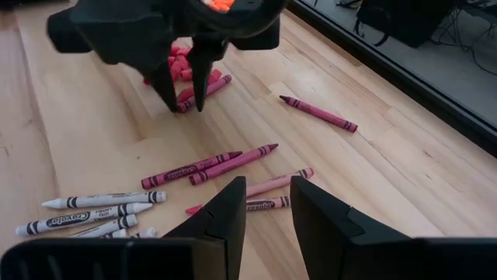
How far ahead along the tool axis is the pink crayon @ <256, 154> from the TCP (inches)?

Approximately 5 inches

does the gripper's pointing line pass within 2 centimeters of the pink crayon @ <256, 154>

No

